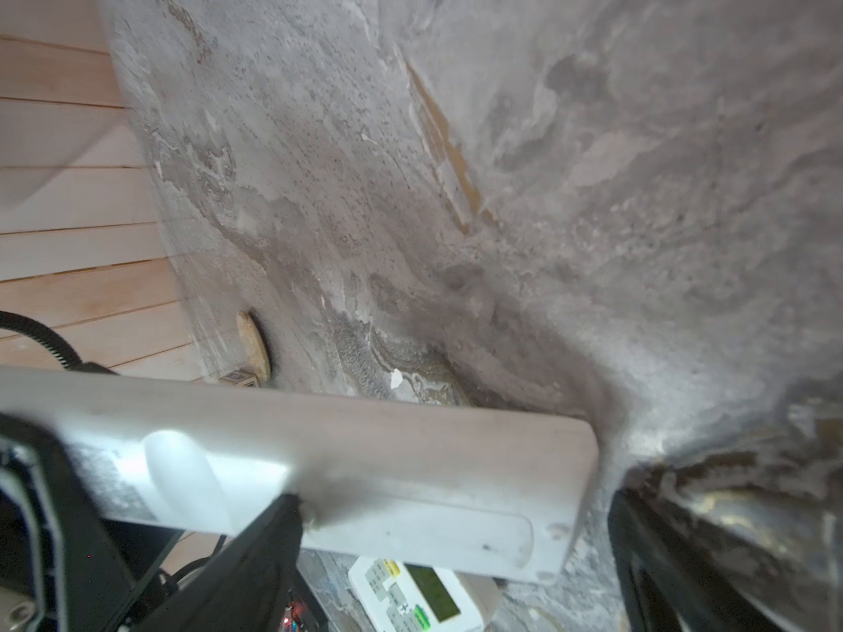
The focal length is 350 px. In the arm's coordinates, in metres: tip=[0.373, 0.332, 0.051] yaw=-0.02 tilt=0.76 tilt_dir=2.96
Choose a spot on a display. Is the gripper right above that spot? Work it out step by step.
Display: pixel (436, 593)
Where the gripper would land: (448, 512)
Gap right in the picture ~ -0.026 m
Gap up in the picture ~ -0.082 m
Picture right, in the arm's axes = (cos(yaw), sin(yaw)) = (cos(-0.02), sin(-0.02)) = (1.000, -0.020)
Picture up, in the arm's axes = (-sin(yaw), cos(yaw)) = (0.020, 1.000)
Move = gap right * picture right + gap up * picture up = -0.026 * (1.000, -0.020) + (-0.082) * (0.020, 1.000) = (-0.028, -0.081) m
New position = tip + move = (0.373, 0.332) + (-0.028, -0.081) = (0.345, 0.251) m
Distance to move = sqrt((-0.028)**2 + (-0.081)**2) = 0.086 m
Lined up (within 0.02 m)? 0.086 >= 0.02, so no
